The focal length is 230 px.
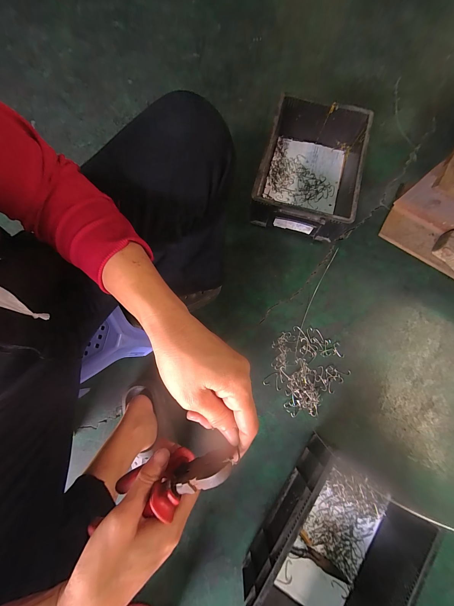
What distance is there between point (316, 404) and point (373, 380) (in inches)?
6.40

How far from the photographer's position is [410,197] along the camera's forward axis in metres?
0.622

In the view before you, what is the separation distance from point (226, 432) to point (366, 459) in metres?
0.555

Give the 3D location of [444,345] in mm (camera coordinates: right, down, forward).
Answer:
(581, 114, 619)

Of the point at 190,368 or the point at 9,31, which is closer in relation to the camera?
the point at 190,368

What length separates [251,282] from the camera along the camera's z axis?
63.1 centimetres

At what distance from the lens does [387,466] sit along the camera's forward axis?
547 millimetres

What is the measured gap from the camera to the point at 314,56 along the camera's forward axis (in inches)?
31.27

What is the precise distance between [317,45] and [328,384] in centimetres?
108.2

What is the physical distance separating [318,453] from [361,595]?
0.285 m

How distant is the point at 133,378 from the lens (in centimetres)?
58.0

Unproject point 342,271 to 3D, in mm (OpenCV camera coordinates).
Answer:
(325, -88, 650)

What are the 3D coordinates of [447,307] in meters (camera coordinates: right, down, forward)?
(0.607, 0.013, 0.638)

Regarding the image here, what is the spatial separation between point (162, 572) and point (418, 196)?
3.541 feet

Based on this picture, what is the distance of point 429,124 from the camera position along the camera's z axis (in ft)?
2.444

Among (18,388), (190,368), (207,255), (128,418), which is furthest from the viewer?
(128,418)

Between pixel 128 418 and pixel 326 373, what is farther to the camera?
pixel 326 373

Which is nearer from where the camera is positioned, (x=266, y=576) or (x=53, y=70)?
(x=266, y=576)

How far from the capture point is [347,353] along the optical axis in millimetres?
603

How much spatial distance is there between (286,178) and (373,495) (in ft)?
2.768

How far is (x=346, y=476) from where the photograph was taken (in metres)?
0.532

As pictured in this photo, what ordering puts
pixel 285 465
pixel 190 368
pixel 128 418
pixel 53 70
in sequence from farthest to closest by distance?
pixel 53 70 → pixel 285 465 → pixel 128 418 → pixel 190 368

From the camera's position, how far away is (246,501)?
1.746ft
